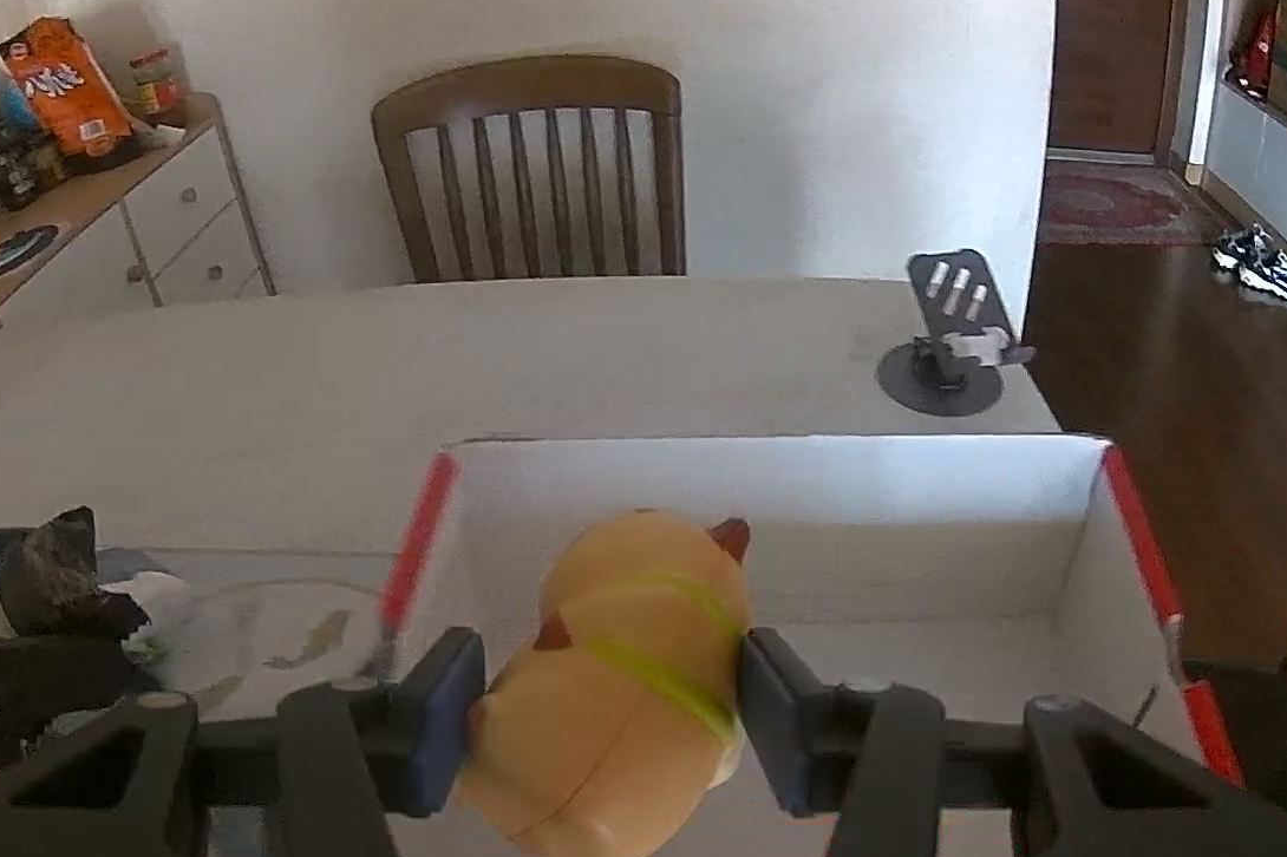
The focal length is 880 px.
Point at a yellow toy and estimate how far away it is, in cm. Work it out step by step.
Pixel: (621, 675)
Opposite edges: (529, 644), (737, 755)
Size in the image = sqrt((737 - 529)**2 + (755 - 644)**2) = 236 px
Real size ~ 3.7 cm
Distance = focal length * real size / size in the image = 880 * 3.7 / 236 = 13.8 cm
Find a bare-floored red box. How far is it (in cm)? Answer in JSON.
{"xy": [1148, 567], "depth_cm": 27.0}
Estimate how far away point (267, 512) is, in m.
0.507
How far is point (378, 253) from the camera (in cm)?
140.7
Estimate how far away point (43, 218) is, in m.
0.977
